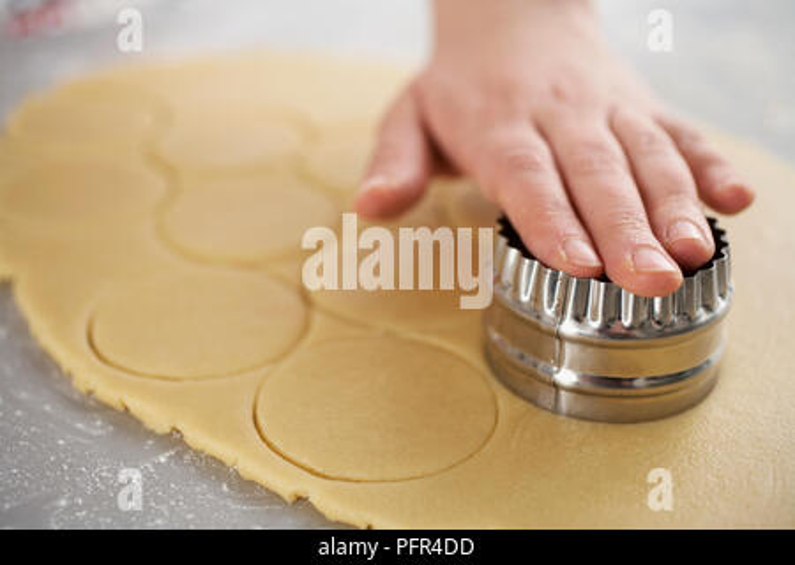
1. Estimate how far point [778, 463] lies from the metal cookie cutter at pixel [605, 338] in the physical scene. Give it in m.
0.065
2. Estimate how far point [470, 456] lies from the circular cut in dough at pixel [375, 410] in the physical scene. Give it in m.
0.036
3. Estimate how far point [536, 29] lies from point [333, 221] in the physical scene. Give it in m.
0.114
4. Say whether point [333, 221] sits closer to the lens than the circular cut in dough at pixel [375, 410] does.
nope
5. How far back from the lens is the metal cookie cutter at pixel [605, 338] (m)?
0.403
